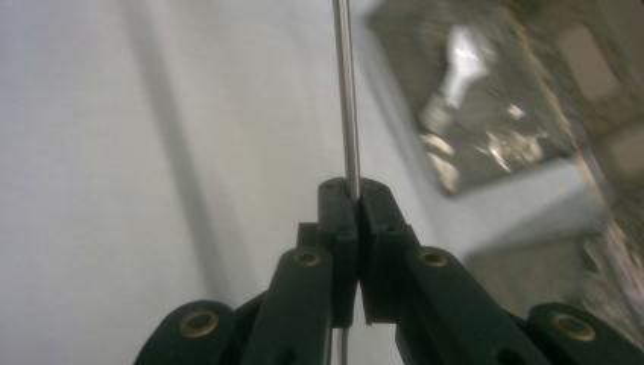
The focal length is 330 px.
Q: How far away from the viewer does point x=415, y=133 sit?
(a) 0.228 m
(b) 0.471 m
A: a
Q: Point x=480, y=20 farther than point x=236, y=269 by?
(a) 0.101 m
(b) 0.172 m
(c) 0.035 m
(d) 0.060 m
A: c
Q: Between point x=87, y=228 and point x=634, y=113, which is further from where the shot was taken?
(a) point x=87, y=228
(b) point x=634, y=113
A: b
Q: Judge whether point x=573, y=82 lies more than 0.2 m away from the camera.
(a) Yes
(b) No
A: a
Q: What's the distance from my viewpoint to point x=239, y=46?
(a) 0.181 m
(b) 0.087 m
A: a
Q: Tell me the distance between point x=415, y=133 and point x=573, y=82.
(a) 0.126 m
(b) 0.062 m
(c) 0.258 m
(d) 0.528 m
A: c
